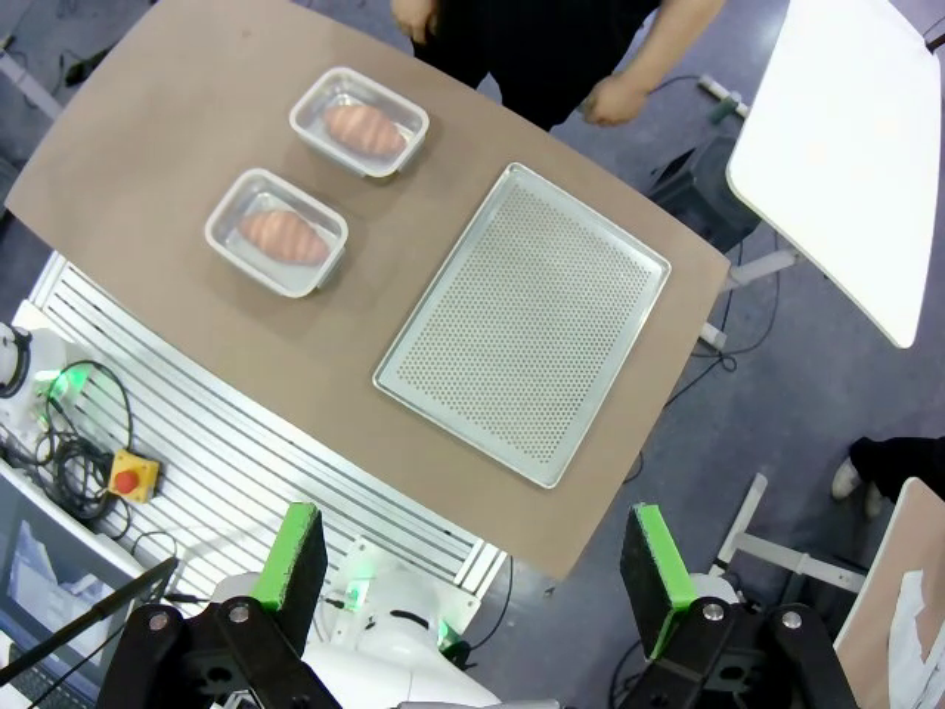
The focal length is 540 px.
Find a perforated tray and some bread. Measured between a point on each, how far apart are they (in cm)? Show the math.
Perforated tray: pixel (513, 346), depth ~ 77.8 cm
Bread: pixel (362, 129), depth ~ 76.6 cm
Gap in the image plane ~ 40.9 cm
Depth gap = 77.8 - 76.6 = 1.2 cm
Straight-line distance = sqrt(gap in the image plane**2 + depth gap**2) = sqrt(40.9**2 + 1.2**2) = 40.9 cm
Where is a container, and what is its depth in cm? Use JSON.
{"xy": [257, 192], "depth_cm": 73.0}
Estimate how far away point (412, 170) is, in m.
0.780
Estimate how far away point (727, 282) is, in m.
1.311
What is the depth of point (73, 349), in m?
0.813
